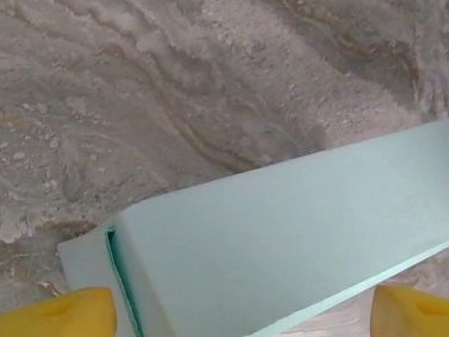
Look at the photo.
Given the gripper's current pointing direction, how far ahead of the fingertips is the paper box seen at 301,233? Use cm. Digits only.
3.4
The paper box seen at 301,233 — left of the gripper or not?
No.
